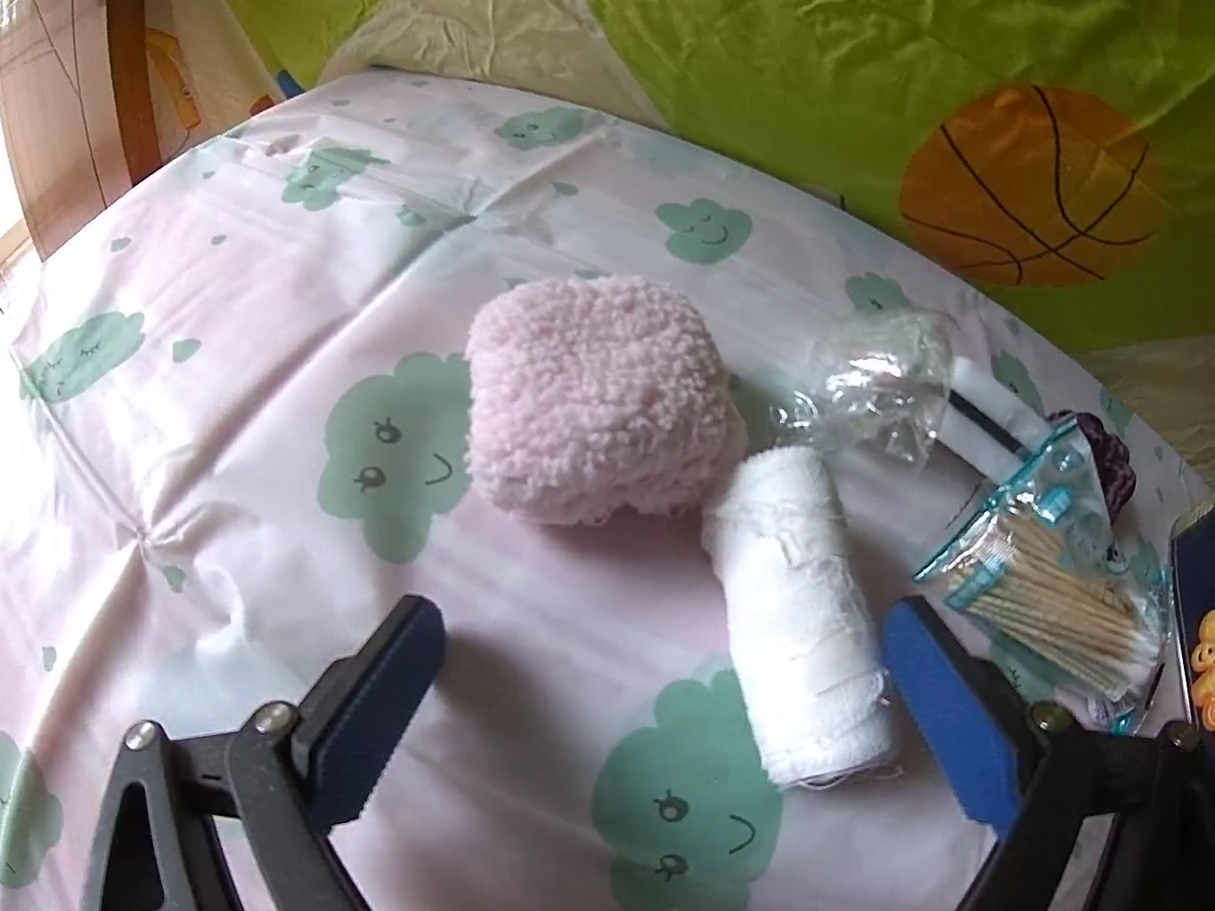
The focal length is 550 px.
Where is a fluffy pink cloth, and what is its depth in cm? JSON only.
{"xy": [597, 400], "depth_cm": 12.2}
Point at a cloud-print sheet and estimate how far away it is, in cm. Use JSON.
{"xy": [231, 393], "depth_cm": 12.7}
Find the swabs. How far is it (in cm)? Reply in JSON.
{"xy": [1050, 605], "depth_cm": 13.6}
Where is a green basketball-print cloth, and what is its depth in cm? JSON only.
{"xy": [855, 19], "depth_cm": 18.3}
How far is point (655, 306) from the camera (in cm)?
15.1
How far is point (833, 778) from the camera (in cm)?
10.6
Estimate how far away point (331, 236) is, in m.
0.18
